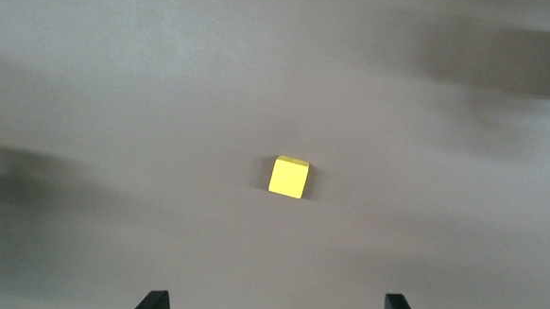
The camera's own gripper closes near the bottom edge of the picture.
[request] How far is the yellow block from my fingertips?
A) 0.38 meters
B) 0.24 meters
[reply] A)
